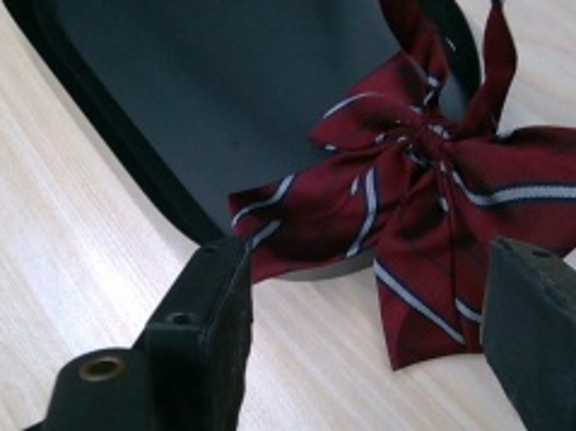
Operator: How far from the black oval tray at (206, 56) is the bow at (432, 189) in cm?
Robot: Best guess: 14.7 centimeters.
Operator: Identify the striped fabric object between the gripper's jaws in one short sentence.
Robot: It is a bow, like a bow tie worn at the neck.
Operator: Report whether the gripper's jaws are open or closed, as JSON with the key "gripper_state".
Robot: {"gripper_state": "open"}
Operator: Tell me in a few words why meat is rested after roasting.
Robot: To keep its juices in
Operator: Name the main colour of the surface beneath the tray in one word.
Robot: Beige
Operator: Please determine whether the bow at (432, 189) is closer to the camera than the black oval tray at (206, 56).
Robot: Yes
